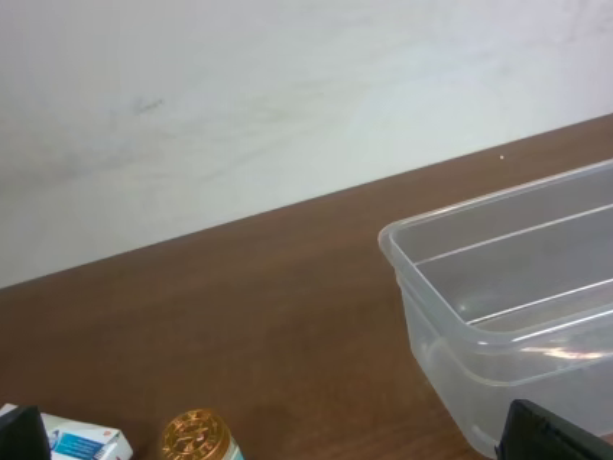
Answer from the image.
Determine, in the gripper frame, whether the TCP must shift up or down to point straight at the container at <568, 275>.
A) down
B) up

A

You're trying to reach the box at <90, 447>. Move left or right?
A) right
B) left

B

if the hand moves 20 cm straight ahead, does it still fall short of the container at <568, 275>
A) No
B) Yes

B

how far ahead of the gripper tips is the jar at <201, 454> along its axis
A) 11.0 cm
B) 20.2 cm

A

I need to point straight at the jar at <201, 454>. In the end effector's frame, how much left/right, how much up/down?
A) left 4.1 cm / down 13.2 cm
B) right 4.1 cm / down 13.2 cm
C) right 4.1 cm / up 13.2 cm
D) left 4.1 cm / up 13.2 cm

A

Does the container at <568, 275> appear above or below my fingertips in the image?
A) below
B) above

B

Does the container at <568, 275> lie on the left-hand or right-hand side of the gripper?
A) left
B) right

B

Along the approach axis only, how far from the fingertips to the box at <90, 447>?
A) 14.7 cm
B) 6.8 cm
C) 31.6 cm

A

